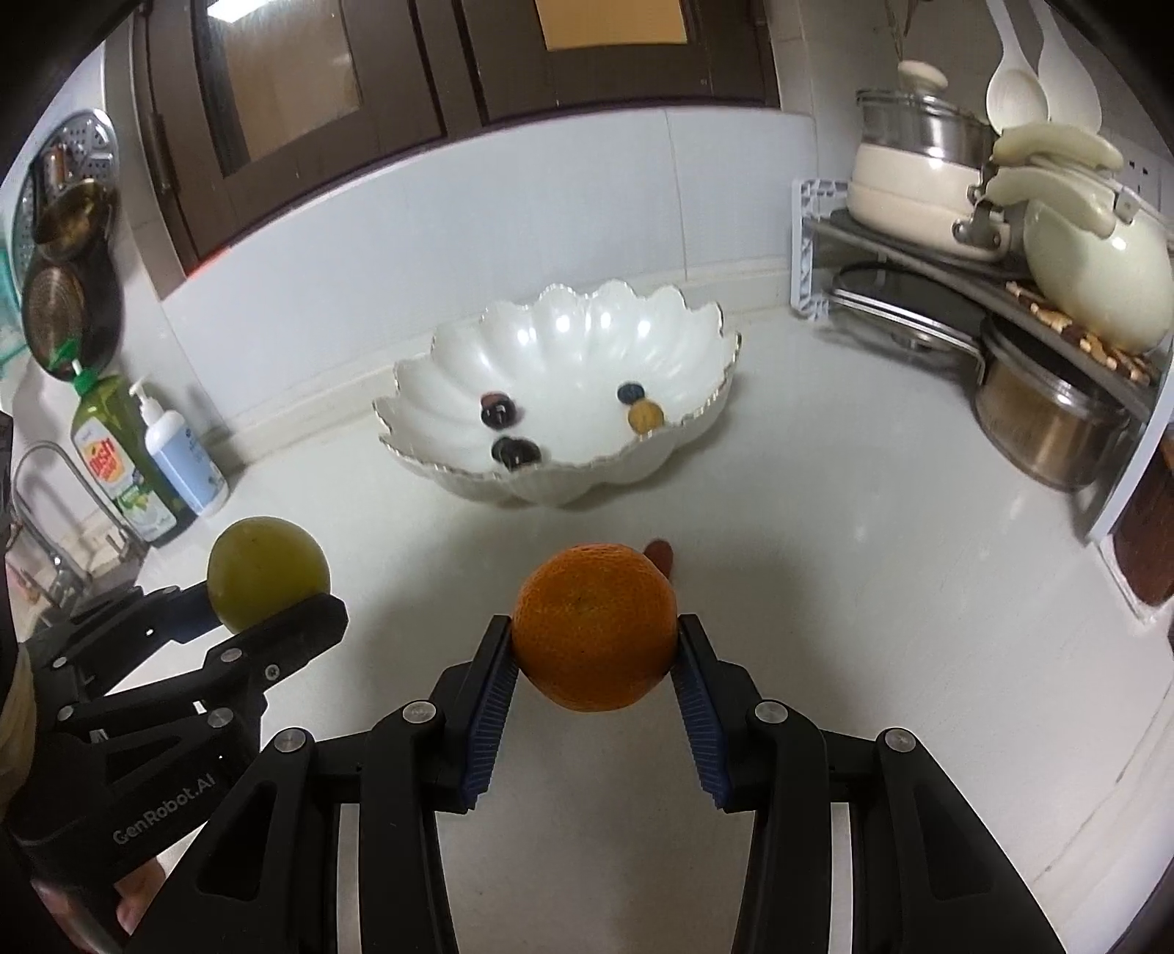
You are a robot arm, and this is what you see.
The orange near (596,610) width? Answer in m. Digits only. 0.040
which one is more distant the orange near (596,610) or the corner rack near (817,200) corner rack
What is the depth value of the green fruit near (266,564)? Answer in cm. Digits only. 11.7
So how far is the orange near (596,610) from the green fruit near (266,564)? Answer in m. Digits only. 0.106
